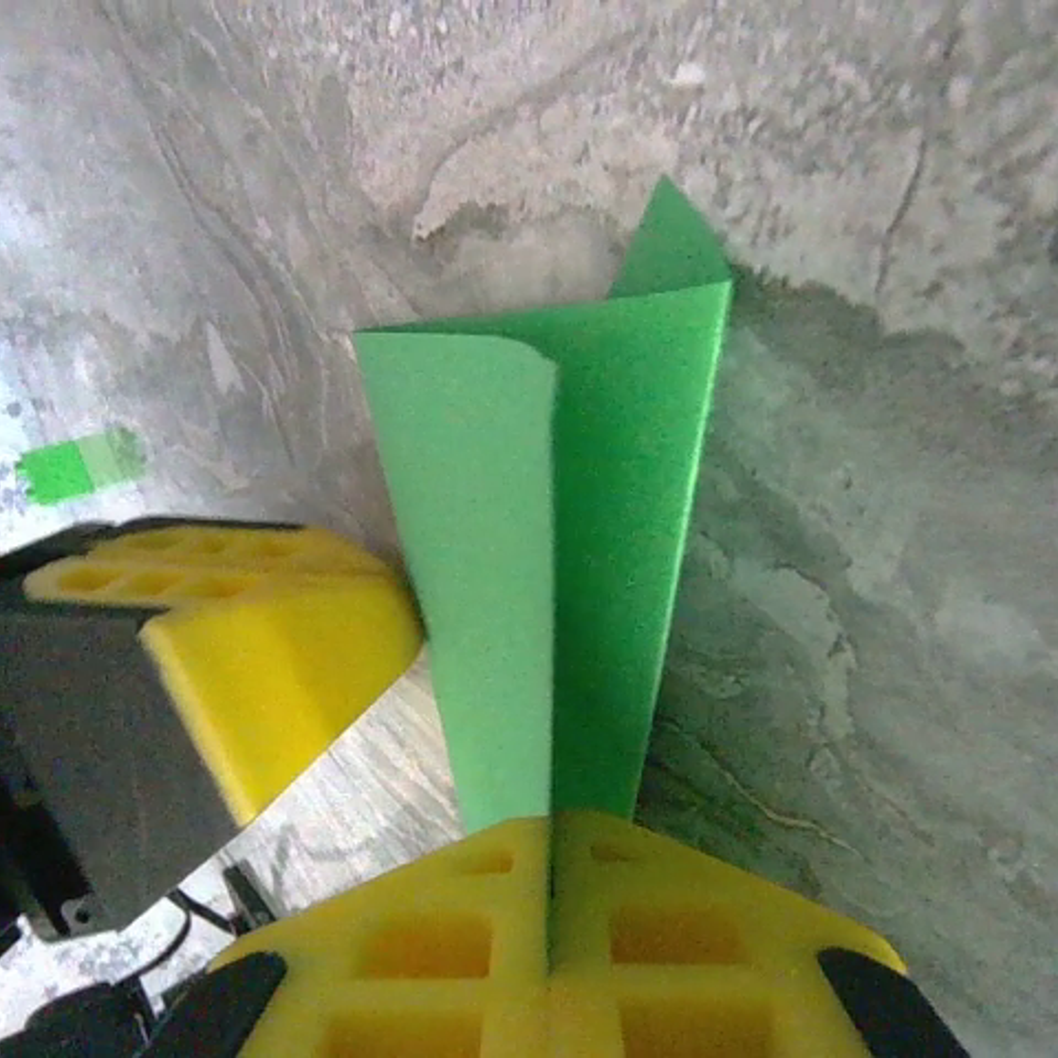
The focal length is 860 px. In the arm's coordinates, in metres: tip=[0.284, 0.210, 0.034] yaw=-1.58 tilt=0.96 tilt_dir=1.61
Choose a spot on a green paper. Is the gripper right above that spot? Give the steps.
Green paper: pixel (633, 353)
Going straight down, the gripper lands at: (691, 772)
Offset right in the image ~ -0.008 m
Offset up in the image ~ 0.051 m
Image right, in the arm's axes = (cos(yaw), sin(yaw)) = (cos(-1.58), sin(-1.58)) = (-0.009, -1.000)
Image up, in the arm's axes = (-sin(yaw), cos(yaw)) = (1.000, -0.009)
Move = offset right * image right + offset up * image up = -0.008 * (-0.009, -1.000) + 0.051 * (1.000, -0.009) = (0.051, 0.008) m
Goal = tip + move = (0.284, 0.210) + (0.051, 0.008) = (0.335, 0.218) m
Length of the move = sqrt(0.051**2 + 0.008**2) = 0.052 m
Lined up (within 0.02 m)? 0.052 >= 0.02, so no
